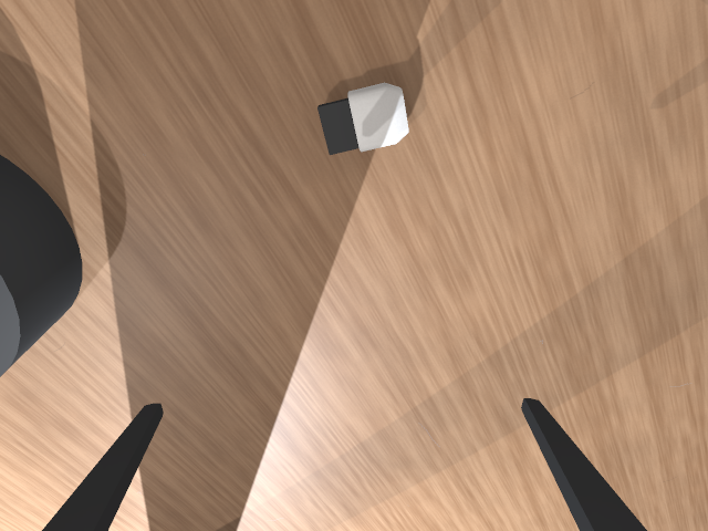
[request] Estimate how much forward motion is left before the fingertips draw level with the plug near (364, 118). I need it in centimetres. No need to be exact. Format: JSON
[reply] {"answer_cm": 9}
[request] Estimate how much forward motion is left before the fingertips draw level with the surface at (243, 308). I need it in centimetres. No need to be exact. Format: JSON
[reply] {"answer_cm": 10}
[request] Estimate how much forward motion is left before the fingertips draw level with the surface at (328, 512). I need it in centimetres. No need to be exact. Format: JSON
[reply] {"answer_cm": 11}
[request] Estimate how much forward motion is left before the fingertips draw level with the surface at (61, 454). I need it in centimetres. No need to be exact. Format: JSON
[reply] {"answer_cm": 11}
